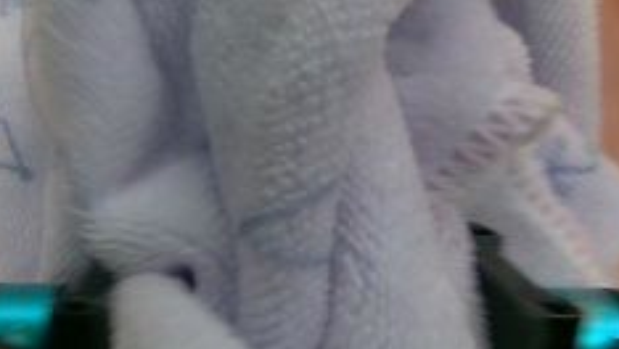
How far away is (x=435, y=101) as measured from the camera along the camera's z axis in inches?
3.82

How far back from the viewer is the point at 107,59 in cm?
8.1

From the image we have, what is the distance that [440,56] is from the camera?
0.099 meters

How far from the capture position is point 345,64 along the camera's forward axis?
7.4 centimetres

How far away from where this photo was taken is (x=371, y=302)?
7.7 centimetres

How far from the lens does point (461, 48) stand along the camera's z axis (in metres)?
0.099

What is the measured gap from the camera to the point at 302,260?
7.8 cm

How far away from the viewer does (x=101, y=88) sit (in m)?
0.081
